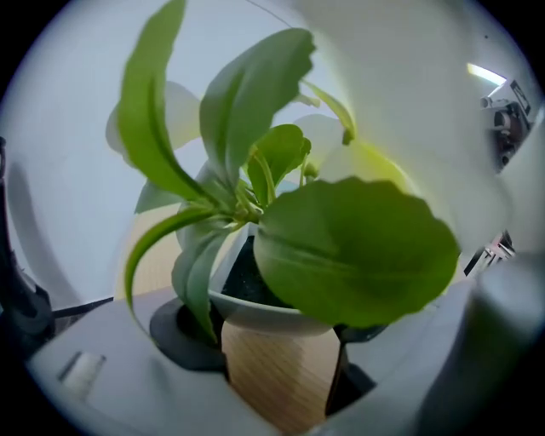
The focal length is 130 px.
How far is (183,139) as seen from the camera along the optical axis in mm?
487

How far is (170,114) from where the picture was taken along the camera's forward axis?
1.307 ft

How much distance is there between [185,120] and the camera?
45.5 centimetres

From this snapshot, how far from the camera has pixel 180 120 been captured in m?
0.442

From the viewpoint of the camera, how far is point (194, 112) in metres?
0.465
